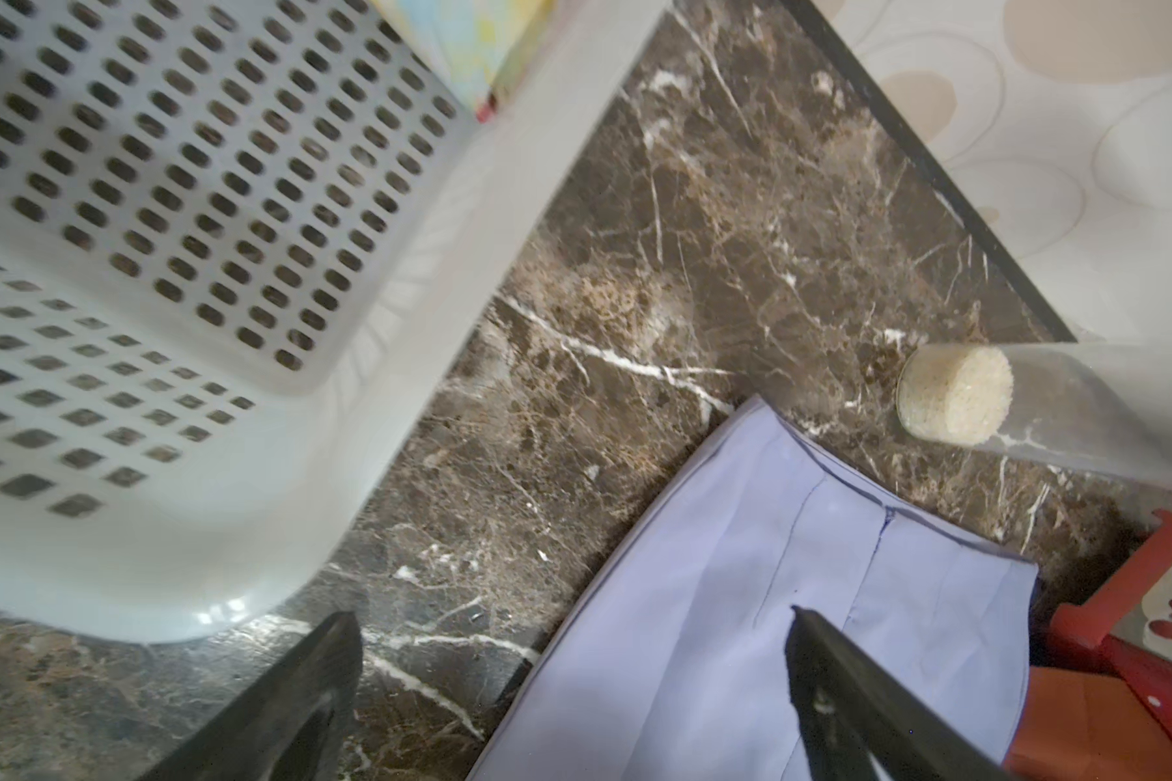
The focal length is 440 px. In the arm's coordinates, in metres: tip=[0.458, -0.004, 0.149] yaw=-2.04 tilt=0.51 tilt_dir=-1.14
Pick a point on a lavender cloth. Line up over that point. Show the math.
Lavender cloth: at (653, 695)
Going straight down, the gripper lands at: (485, 474)
Offset right in the image ≈ 0.100 m
Offset up in the image ≈ -0.139 m
Image right, in the arm's axes = (cos(yaw), sin(yaw)) = (cos(-2.04), sin(-2.04)) = (-0.452, -0.892)
Image up, in the arm's axes = (-sin(yaw), cos(yaw)) = (0.892, -0.452)
Move = offset right × image right + offset up × image up = 0.100 × (-0.452, -0.892) + (-0.139) × (0.892, -0.452) = (-0.169, -0.026) m
Goal = tip + move = (0.458, -0.004) + (-0.169, -0.026) = (0.289, -0.030) m
Distance to move = √((-0.169)² + (-0.026)²) = 0.171 m
Lined up before the move (within 0.02 m)? 0.171 ≥ 0.02, so no
